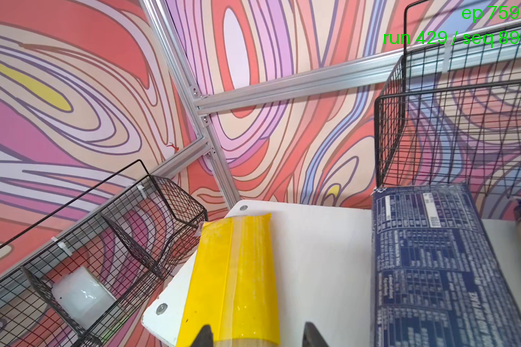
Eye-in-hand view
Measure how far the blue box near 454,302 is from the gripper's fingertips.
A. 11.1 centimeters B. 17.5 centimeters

A

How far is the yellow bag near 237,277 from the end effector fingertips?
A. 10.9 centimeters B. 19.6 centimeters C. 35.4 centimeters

A

